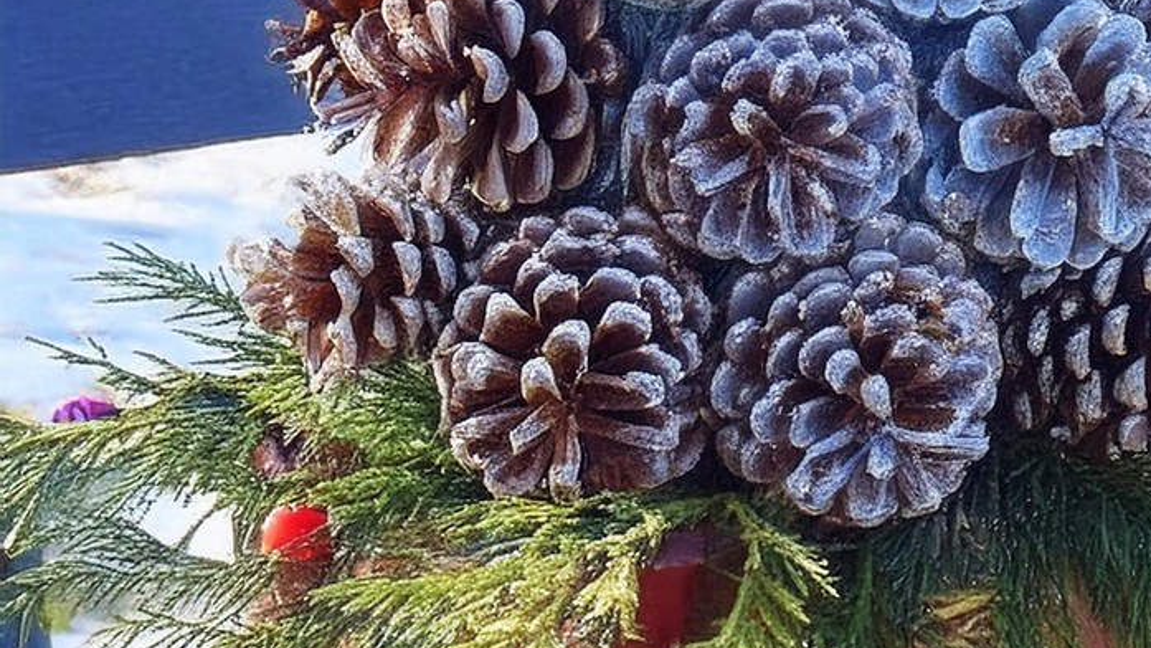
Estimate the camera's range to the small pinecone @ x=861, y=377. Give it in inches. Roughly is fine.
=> ~25 in
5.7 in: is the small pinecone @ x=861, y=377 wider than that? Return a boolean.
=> false
